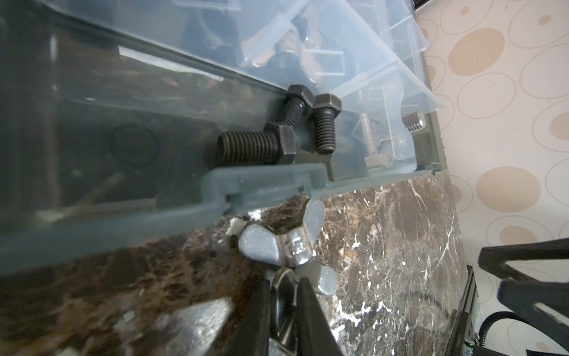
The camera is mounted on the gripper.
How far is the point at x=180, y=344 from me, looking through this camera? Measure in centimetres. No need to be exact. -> About 7 cm.
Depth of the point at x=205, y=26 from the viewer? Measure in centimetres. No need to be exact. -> About 8 cm.
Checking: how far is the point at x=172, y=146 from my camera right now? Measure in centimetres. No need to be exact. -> About 8 cm.
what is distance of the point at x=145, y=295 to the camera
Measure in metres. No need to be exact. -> About 0.07 m.
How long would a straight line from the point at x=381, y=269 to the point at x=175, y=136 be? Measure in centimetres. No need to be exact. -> About 20 cm.
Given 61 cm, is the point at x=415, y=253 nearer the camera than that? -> Yes.
